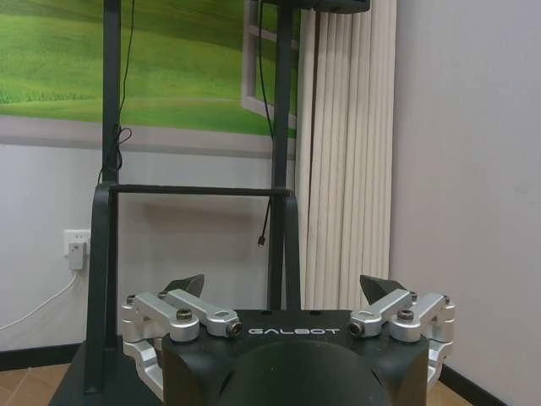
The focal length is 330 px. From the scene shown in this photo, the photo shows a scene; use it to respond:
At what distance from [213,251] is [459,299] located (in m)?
0.787

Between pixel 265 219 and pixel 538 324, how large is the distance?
756 millimetres

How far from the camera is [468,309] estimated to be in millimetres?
933

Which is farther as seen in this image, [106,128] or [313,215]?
[313,215]

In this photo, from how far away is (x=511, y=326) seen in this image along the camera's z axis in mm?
822

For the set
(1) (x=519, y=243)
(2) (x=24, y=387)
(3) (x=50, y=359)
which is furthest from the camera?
(3) (x=50, y=359)

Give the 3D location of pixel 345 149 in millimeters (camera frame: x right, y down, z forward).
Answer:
(270, -192, 1134)

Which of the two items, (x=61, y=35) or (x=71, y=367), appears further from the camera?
(x=61, y=35)

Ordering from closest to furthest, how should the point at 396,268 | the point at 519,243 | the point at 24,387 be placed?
the point at 519,243 → the point at 24,387 → the point at 396,268

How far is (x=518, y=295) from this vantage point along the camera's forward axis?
807 mm

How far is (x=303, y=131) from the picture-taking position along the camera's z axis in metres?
1.109

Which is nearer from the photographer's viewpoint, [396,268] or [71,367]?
[71,367]

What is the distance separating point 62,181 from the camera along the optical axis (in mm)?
990

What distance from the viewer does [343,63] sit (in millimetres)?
1108

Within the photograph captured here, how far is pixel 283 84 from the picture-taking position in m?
1.055

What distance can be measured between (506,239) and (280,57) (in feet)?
2.726

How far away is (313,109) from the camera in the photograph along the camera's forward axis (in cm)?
111.4

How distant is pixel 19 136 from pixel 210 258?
0.682 meters

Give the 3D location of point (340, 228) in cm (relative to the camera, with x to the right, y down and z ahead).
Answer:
(25.5, 8.3, 114.6)

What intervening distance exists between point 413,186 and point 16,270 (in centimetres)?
129.3

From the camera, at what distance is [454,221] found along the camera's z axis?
981mm

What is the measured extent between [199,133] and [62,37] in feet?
1.554

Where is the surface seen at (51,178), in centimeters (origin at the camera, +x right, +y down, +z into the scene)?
(-64.8, -8.1, 98.0)
